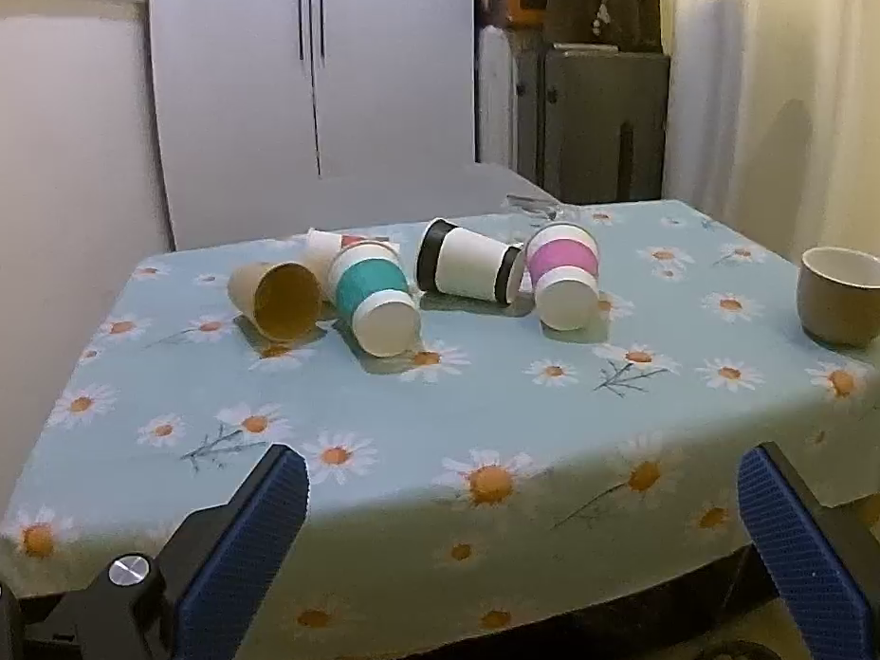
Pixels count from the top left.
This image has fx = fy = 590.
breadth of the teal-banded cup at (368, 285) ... 63 mm
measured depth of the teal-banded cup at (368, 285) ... 464 mm
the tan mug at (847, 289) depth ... 455 mm
